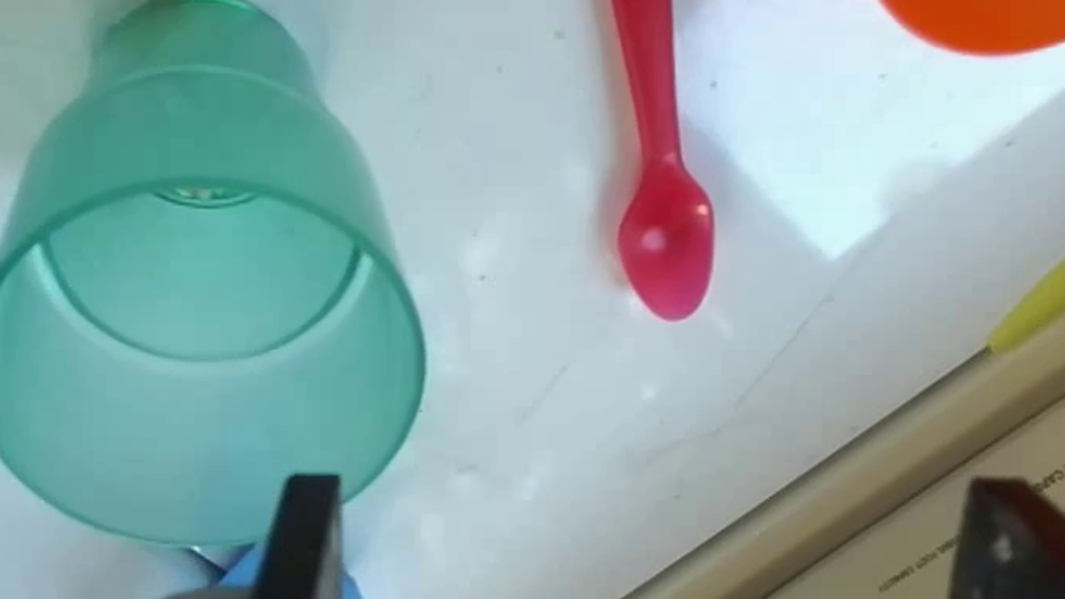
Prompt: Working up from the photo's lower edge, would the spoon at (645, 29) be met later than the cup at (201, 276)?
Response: yes

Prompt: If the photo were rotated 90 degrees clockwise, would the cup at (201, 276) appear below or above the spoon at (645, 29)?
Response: above

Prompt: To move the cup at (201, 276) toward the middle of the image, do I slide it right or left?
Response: right

